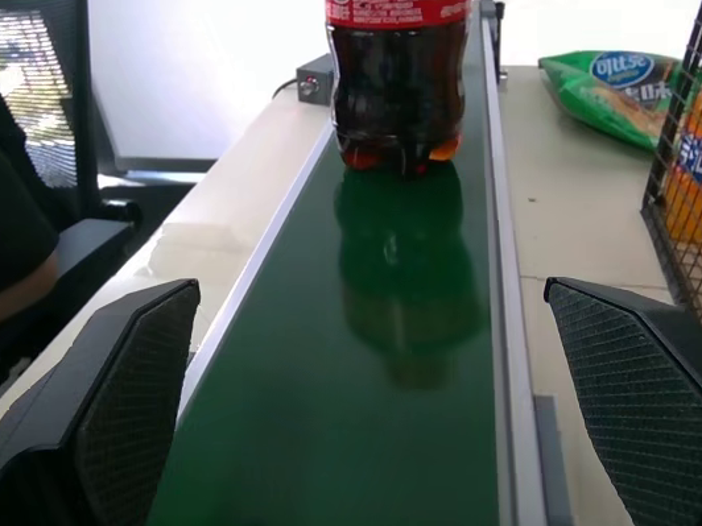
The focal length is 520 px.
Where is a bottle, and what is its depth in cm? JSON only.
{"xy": [400, 42], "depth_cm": 18.9}
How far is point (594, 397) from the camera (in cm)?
8.5
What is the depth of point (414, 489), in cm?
11.6
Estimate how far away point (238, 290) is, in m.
0.178
